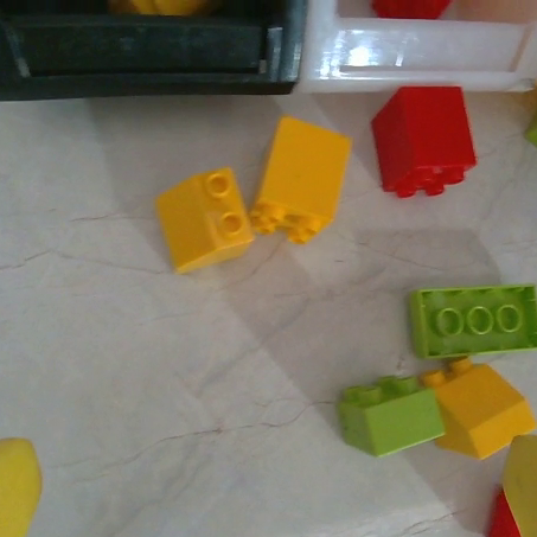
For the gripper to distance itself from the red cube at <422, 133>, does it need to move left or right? left
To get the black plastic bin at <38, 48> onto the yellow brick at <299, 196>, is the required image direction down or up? down
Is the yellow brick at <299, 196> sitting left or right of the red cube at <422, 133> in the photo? left
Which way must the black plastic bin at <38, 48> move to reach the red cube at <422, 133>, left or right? right
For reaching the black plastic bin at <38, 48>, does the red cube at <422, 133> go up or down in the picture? up
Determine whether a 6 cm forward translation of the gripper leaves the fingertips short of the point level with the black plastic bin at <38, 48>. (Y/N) Y
